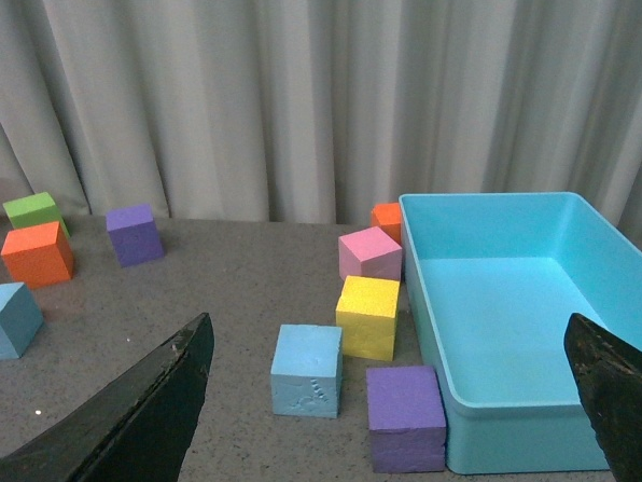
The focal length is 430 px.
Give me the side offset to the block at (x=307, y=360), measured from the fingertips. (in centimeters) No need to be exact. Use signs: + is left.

+4

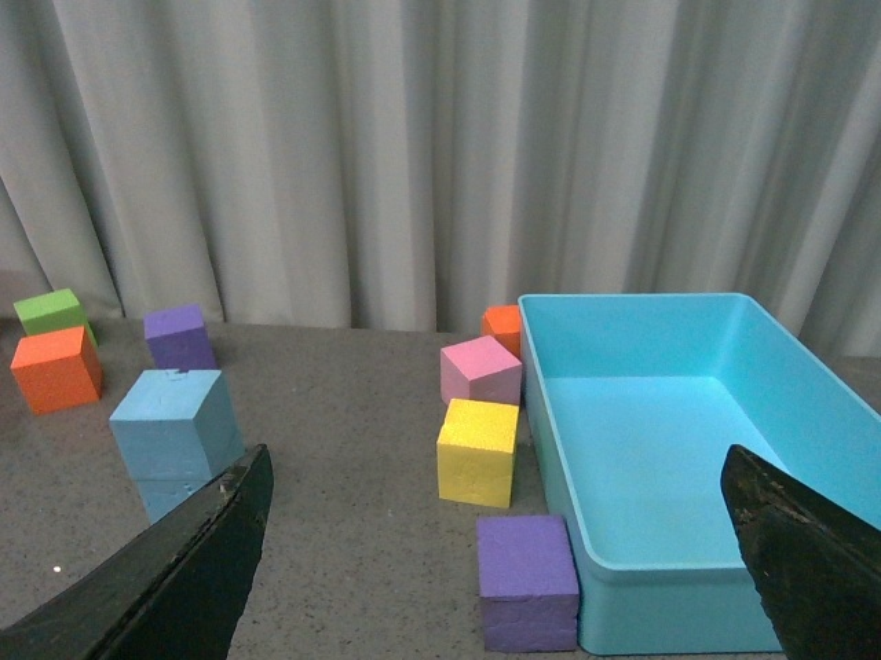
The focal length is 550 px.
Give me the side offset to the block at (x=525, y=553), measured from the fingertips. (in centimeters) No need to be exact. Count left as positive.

-4

